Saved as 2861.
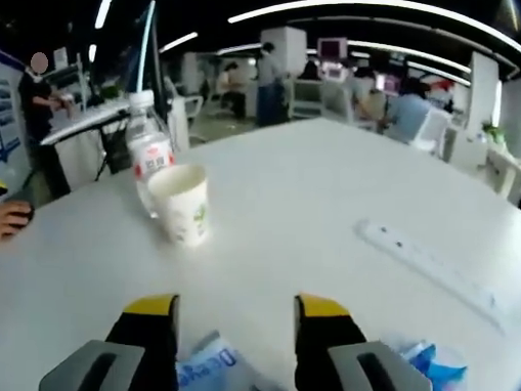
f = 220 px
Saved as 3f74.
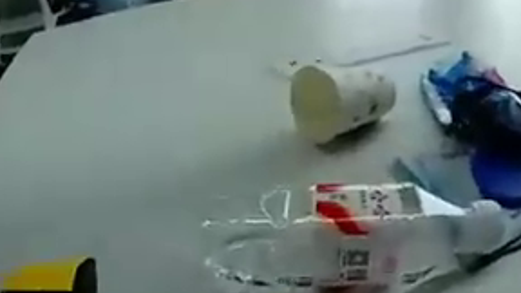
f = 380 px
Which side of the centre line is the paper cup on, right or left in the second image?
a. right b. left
a
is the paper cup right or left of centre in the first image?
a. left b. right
a
